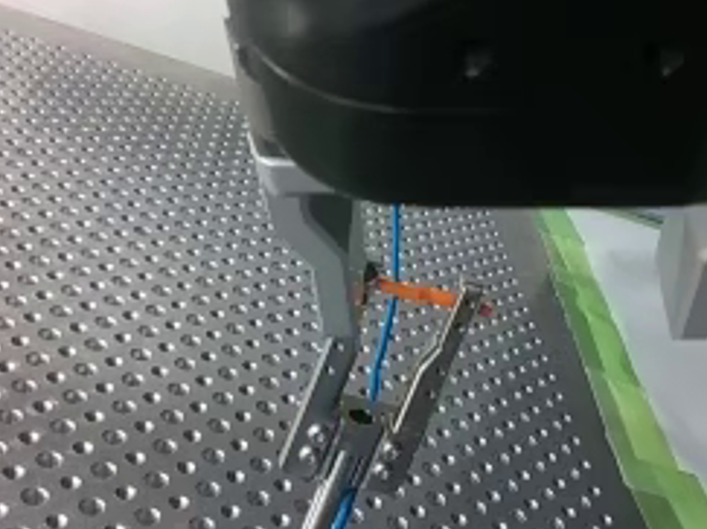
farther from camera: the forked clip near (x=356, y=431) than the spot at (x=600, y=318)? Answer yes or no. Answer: No.
